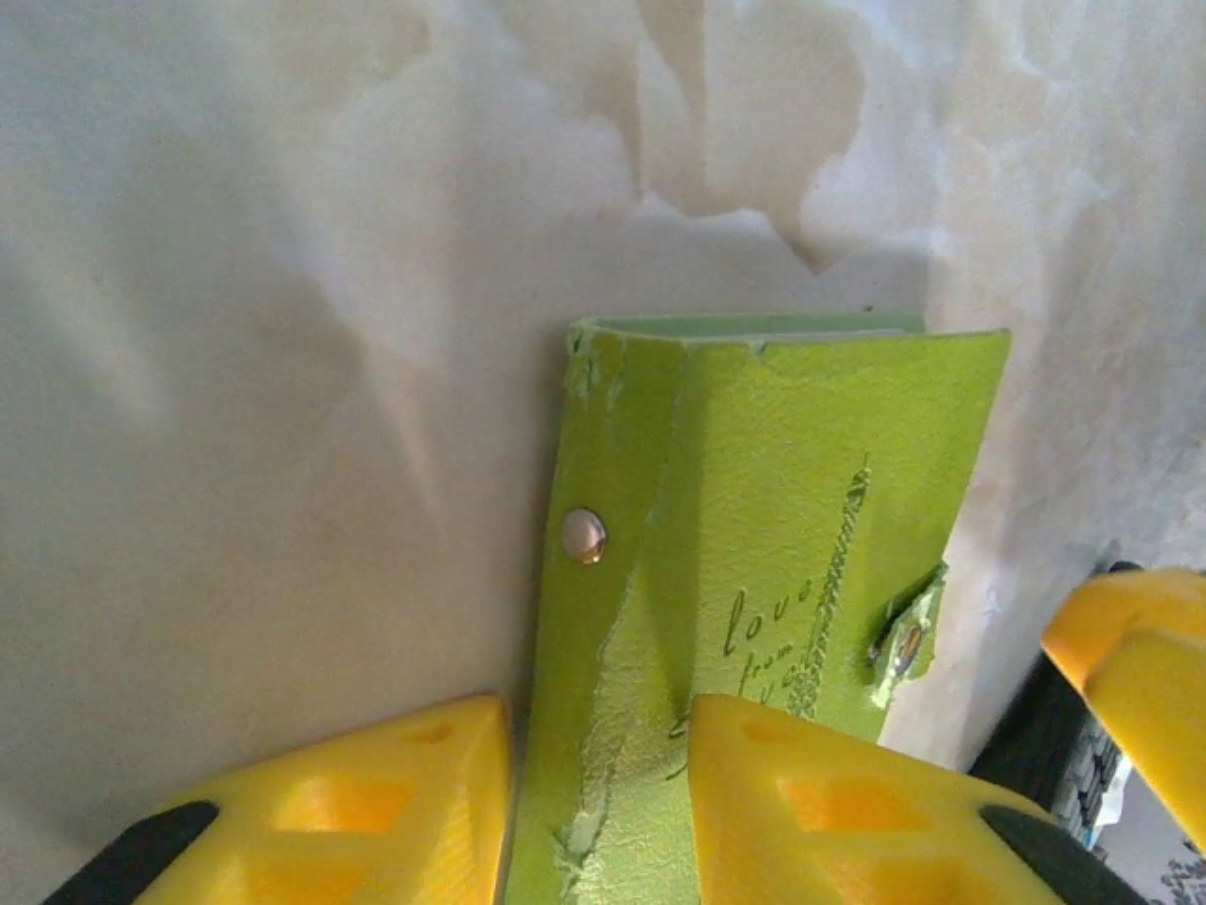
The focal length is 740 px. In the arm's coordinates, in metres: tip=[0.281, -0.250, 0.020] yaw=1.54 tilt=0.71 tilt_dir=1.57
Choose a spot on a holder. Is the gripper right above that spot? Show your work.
Holder: pixel (754, 510)
Spot straight below the gripper: (597, 729)
Gap right in the picture: about 0.016 m
Gap up in the picture: about 0.029 m
Picture right, in the arm's axes = (cos(yaw), sin(yaw)) = (cos(1.54), sin(1.54)) = (0.031, 1.000)
Picture up, in the arm's axes = (-sin(yaw), cos(yaw)) = (-1.000, 0.031)
Move = gap right * picture right + gap up * picture up = 0.016 * (0.031, 1.000) + 0.029 * (-1.000, 0.031) = (-0.029, 0.017) m
Goal = tip + move = (0.281, -0.250) + (-0.029, 0.017) = (0.252, -0.233) m
Distance to move = sqrt((-0.029)^2 + 0.017^2) = 0.034 m
Lined up (within 0.02 m)? 0.034 >= 0.02, so no
